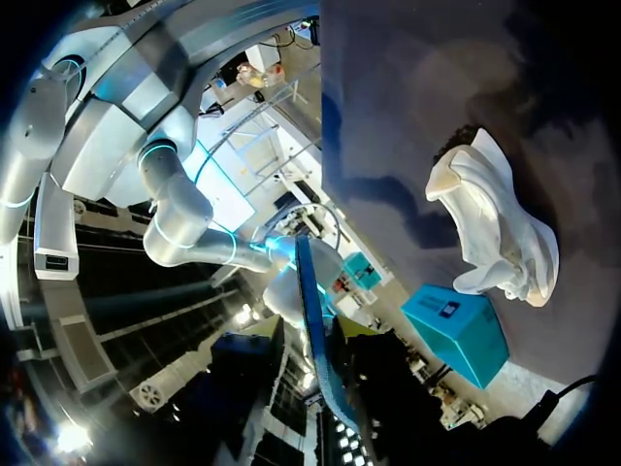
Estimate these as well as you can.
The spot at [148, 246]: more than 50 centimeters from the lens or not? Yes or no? no
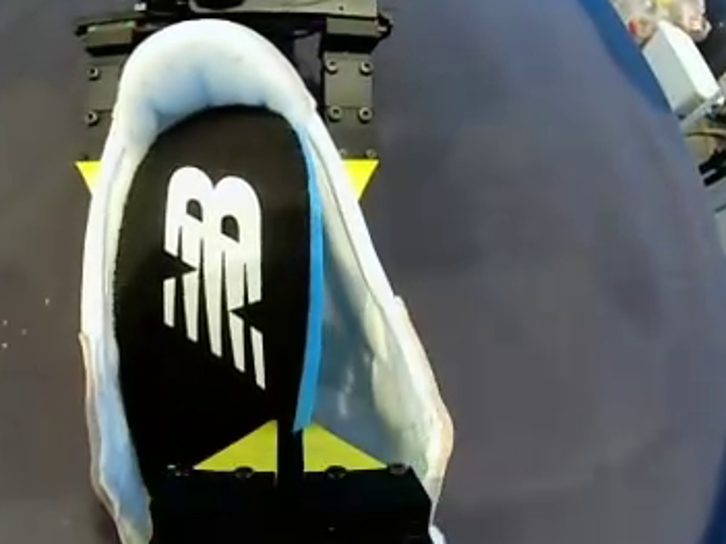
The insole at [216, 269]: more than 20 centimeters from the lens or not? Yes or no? no
